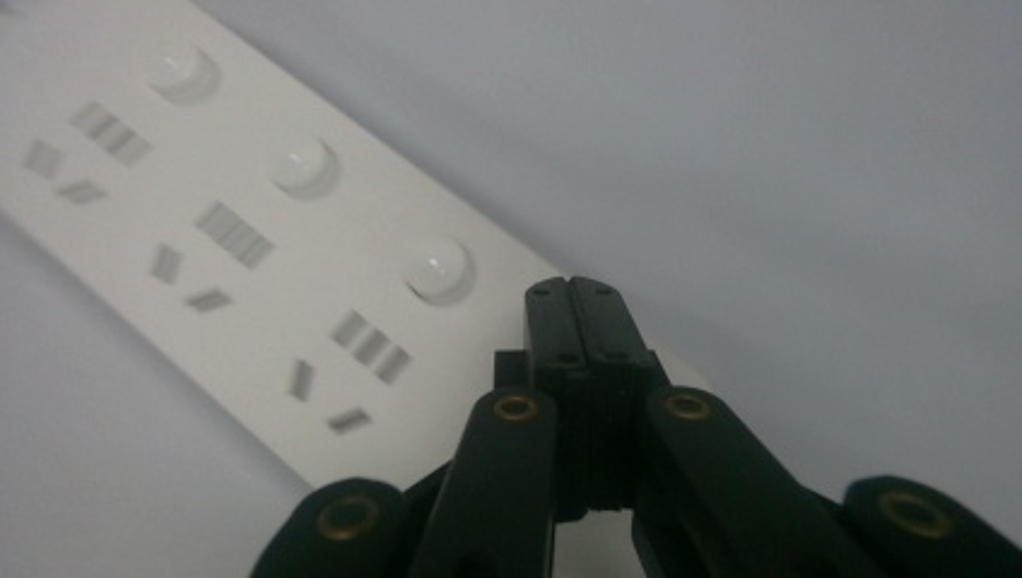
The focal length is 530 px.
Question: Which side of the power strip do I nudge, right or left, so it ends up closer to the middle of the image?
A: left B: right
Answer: A

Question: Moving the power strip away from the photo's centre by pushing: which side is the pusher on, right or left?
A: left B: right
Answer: B

